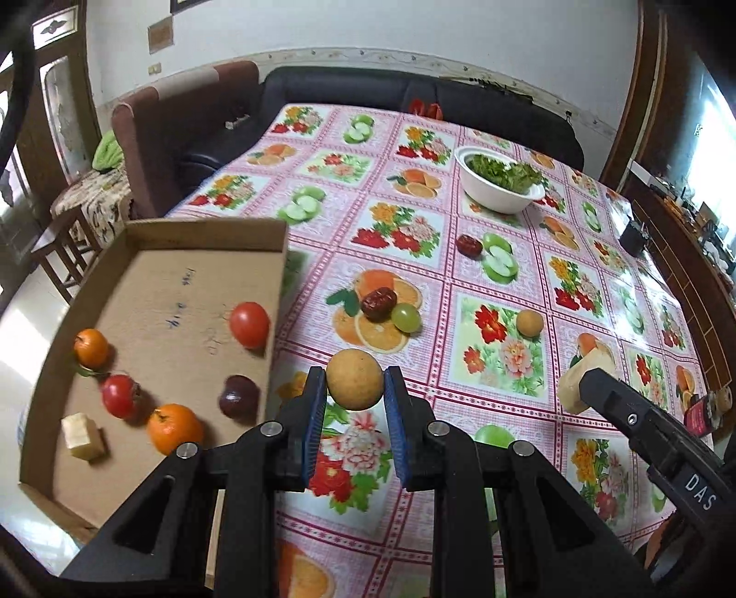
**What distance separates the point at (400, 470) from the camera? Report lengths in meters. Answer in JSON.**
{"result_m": 0.072}

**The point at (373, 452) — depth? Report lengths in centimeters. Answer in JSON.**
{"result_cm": 16.9}

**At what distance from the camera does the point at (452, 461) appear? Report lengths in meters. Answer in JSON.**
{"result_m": 0.064}

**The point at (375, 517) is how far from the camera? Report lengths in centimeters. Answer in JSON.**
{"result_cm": 13.9}

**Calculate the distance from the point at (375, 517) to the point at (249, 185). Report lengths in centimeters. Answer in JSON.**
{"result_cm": 41.0}

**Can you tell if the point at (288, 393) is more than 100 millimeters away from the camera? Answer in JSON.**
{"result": true}

